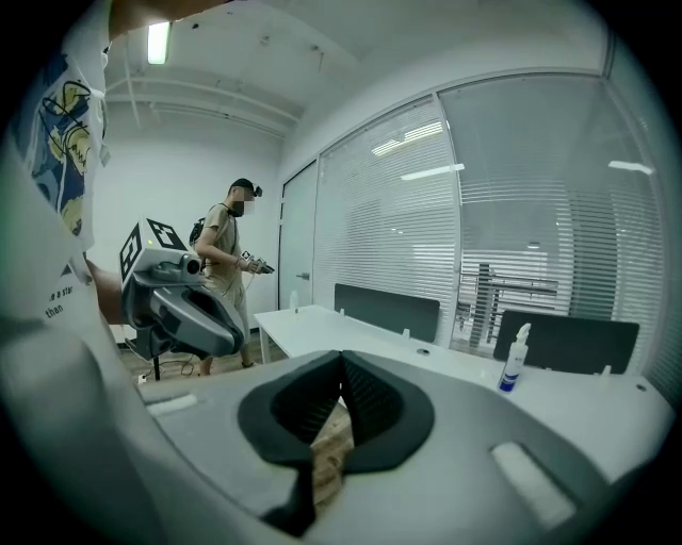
Question: How do the blinds at (390, 238) and the spot at (437, 221) compare, which is closer to the camera?
Answer: the spot at (437, 221)

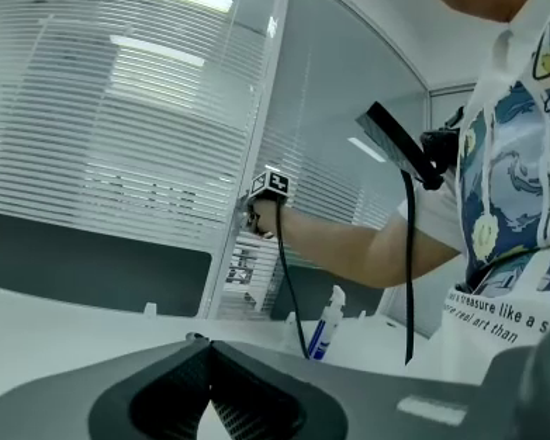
Question: How do the spray bottle at (324, 325) and the spot at (359, 269) compare, which is closer to the camera?
Answer: the spot at (359, 269)

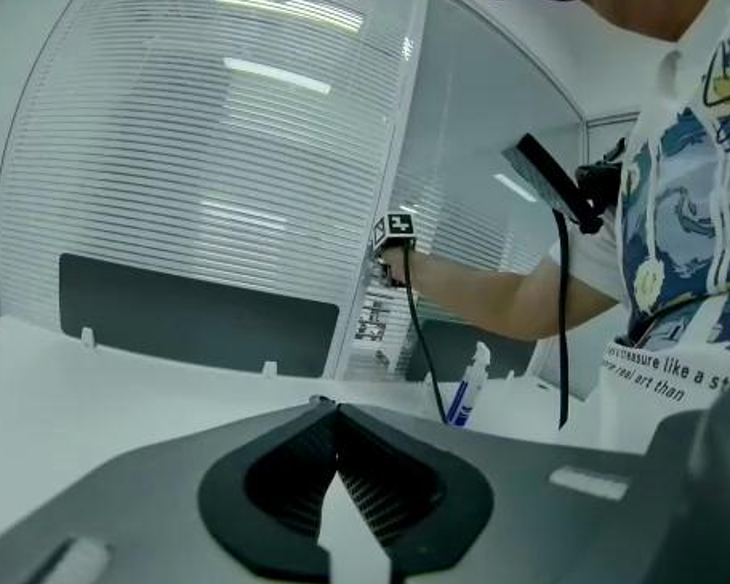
Question: How do the spot at (360, 208) and the spot at (176, 295) compare, which is closer to the camera?
Answer: the spot at (176, 295)

